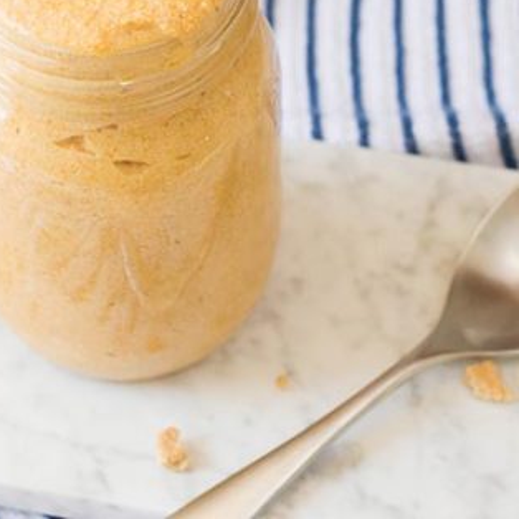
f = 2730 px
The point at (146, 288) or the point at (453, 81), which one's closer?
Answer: the point at (146, 288)
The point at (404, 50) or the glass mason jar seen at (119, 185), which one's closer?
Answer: the glass mason jar seen at (119, 185)
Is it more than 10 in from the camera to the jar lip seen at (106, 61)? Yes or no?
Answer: yes
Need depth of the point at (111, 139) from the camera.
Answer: roughly 26.7 in
